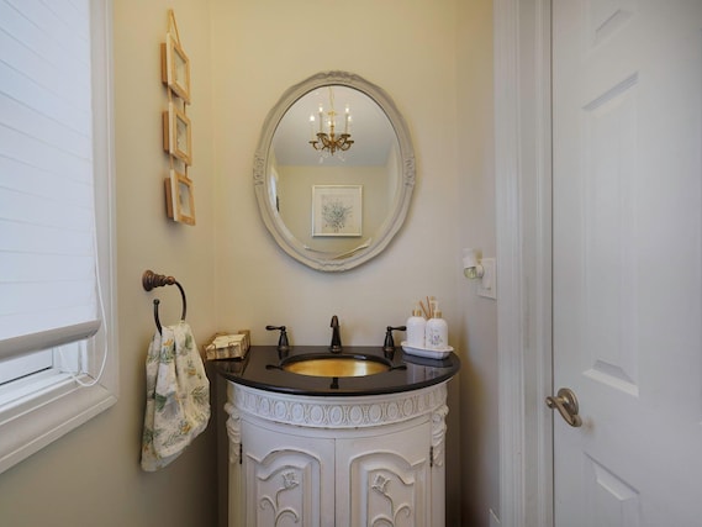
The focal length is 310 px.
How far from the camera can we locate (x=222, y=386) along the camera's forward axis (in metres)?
1.26

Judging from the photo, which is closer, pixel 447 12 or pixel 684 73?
pixel 684 73

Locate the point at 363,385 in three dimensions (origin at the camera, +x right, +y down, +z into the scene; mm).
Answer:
(33, 363, 924)

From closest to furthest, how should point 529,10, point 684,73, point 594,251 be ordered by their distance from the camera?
point 684,73 → point 594,251 → point 529,10

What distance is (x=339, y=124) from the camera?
1364 mm

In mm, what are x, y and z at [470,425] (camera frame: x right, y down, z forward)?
(485, 663, 1302)

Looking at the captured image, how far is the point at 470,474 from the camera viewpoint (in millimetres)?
1303

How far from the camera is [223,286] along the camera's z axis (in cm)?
135

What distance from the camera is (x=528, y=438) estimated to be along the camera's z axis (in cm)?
95

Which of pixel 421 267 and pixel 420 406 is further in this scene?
pixel 421 267

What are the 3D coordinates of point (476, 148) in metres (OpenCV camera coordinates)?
(0.48, -0.44, 1.22)

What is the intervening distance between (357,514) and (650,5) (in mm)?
1411

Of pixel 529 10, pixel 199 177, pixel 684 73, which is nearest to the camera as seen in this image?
pixel 684 73

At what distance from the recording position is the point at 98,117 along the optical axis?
2.19 feet

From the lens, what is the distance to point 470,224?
1.28 metres

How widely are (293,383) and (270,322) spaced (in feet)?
1.57

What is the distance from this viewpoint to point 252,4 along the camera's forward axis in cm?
134

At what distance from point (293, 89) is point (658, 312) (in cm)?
139

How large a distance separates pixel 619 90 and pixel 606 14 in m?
0.19

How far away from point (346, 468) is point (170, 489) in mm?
583

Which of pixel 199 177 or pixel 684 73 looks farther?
pixel 199 177

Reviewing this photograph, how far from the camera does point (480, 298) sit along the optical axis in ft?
3.91

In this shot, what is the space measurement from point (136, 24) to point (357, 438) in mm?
1341
